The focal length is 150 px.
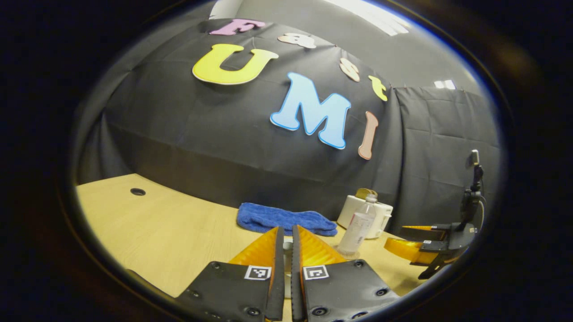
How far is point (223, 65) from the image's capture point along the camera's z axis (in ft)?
1.424

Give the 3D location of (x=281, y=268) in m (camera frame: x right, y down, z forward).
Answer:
(-0.003, 0.066, 0.061)

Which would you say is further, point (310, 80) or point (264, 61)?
point (310, 80)

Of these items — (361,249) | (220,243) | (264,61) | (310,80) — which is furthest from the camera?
(310,80)

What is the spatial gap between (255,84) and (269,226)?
1.964 ft

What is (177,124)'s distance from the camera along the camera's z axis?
0.399 meters

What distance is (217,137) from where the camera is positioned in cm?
46.2

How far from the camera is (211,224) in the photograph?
0.310 meters

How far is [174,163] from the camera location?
1.356 feet

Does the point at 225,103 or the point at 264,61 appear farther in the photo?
the point at 264,61

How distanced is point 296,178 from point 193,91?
587mm

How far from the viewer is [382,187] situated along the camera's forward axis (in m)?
0.745

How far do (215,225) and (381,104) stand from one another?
1.213m

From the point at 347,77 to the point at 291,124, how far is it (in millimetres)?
594

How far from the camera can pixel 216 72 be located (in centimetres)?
42.0

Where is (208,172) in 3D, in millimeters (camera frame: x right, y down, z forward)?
(-281, 30, 461)

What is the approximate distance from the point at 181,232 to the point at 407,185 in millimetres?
1116

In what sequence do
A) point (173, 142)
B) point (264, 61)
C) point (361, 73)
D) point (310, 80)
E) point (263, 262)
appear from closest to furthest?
point (263, 262), point (173, 142), point (264, 61), point (310, 80), point (361, 73)

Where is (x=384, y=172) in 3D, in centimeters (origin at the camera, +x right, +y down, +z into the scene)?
(62.2, 5.0, 75.8)

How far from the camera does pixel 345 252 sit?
293 mm

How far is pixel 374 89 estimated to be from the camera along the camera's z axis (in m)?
0.783

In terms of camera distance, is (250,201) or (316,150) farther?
(316,150)

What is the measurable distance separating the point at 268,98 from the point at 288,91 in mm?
101
